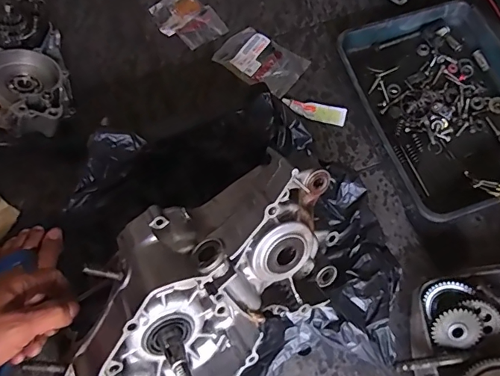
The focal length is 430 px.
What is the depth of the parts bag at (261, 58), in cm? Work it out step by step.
Edges: (225, 42), (296, 82)
True size ≈ 14.7 cm
Size in the image = √((296 - 225)² + (82 - 42)²) = 81 px
Depth = focal length × true size / size in the image = 430 × 14.7 / 81 = 78.0 cm
